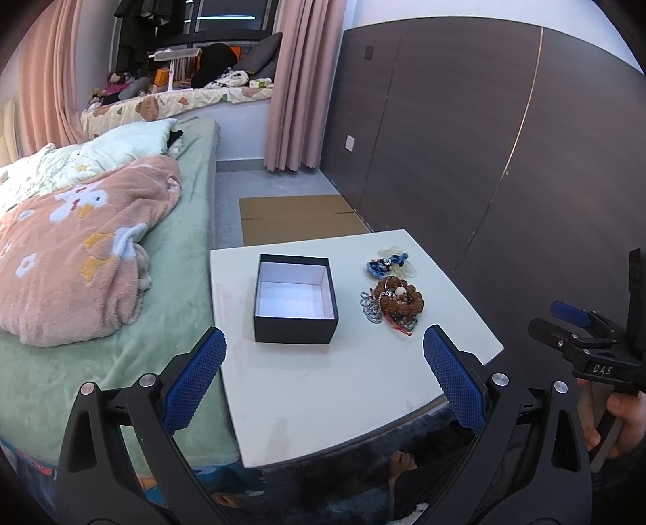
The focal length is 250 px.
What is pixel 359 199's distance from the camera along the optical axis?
1.440 metres

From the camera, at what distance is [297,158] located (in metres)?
1.708

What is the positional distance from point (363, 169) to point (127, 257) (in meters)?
1.287

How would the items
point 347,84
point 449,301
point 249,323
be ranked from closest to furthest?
point 249,323
point 449,301
point 347,84

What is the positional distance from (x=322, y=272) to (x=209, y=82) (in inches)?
73.87

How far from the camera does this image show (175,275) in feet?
1.225

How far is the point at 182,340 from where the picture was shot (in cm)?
29.1

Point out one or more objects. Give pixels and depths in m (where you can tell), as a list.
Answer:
- bed (178, 282): 0.364 m
- open black box (295, 299): 0.382 m
- dark wood wall (504, 141): 0.561 m
- blue hair tie (385, 265)
- white table (323, 388): 0.280 m

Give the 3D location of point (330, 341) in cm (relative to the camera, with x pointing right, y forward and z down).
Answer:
(0.9, 32.8, 11.3)

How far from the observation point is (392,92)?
100.0cm

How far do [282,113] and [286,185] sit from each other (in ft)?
1.691

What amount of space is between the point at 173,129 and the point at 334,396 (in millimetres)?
1130

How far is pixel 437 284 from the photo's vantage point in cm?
45.6

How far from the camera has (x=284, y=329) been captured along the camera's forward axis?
29.9 cm

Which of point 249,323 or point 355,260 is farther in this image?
point 355,260

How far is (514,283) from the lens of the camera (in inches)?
23.85

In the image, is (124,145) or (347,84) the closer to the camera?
(124,145)

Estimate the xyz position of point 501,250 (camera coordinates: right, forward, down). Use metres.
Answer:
(0.572, 0.650, -0.028)
